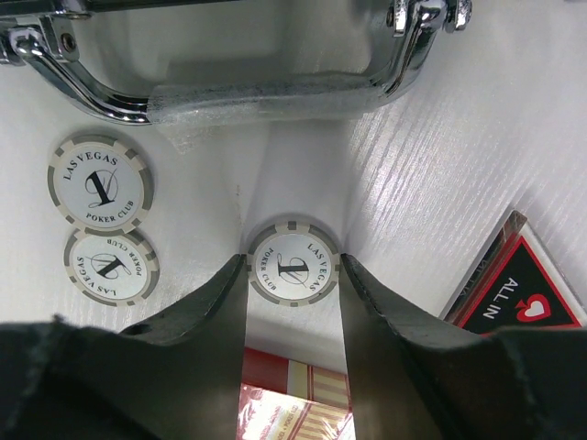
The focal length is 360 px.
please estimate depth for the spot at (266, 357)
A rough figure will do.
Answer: 17 cm
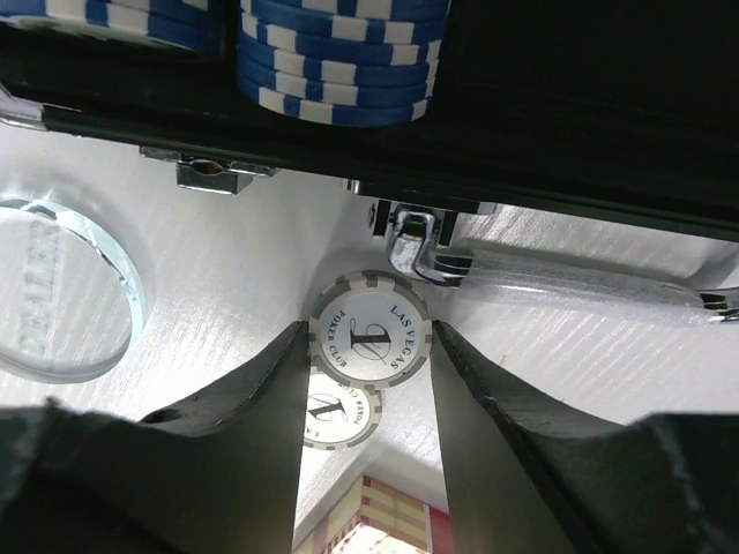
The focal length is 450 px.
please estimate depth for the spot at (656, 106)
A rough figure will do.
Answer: 11 cm
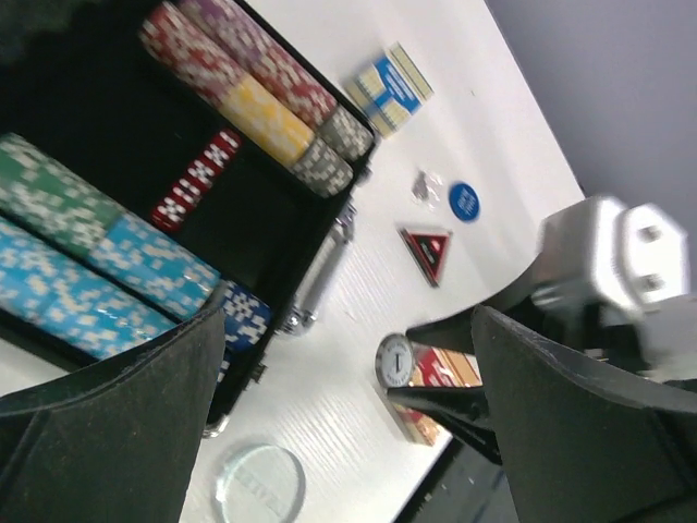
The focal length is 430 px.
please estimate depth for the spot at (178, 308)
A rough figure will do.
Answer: 26 cm
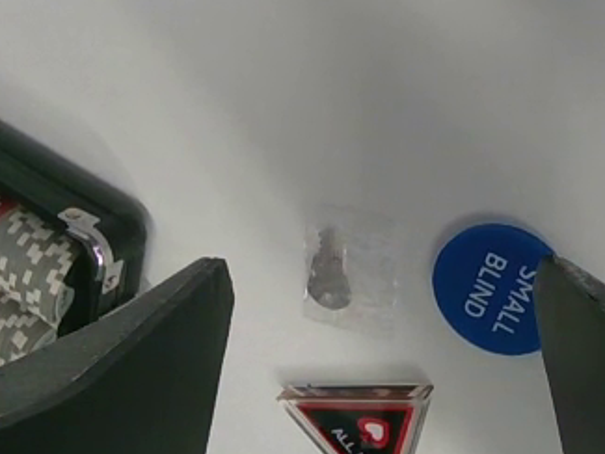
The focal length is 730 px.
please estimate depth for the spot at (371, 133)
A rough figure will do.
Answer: 25 cm
